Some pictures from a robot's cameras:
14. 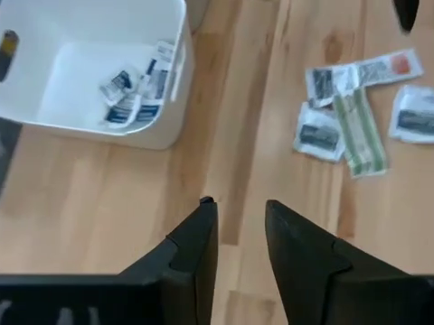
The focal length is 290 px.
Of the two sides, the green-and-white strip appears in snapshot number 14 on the right.
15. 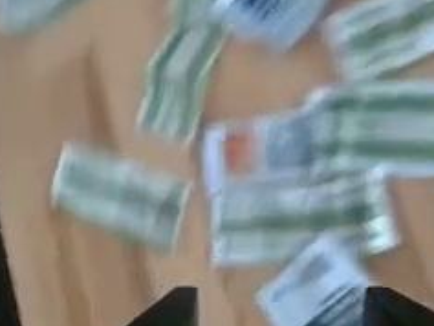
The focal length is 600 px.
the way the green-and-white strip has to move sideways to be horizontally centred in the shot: right.
